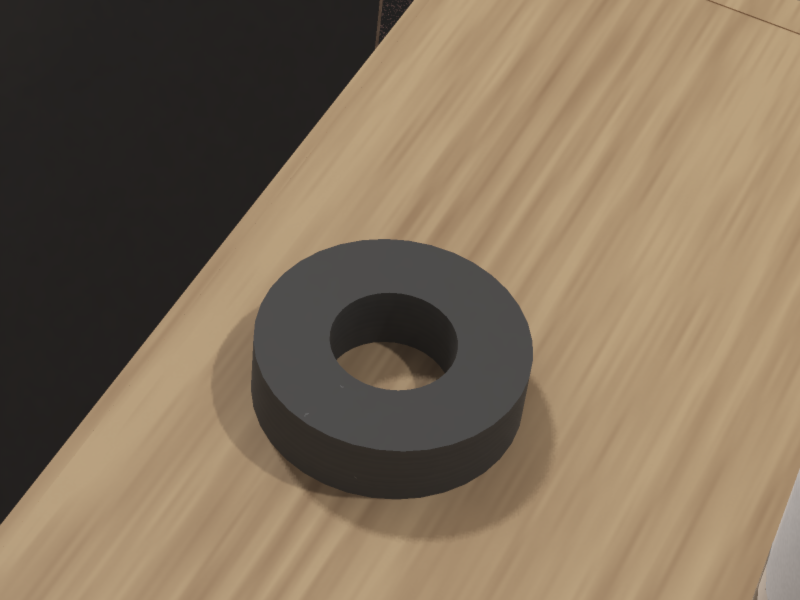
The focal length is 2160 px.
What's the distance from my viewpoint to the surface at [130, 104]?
120.7 cm

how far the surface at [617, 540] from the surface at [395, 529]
5.4 cm

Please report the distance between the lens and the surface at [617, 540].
52.5 cm

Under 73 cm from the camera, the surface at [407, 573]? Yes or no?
yes

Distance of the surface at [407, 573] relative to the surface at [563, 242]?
12.0 cm

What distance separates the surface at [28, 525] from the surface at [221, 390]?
6.2 cm

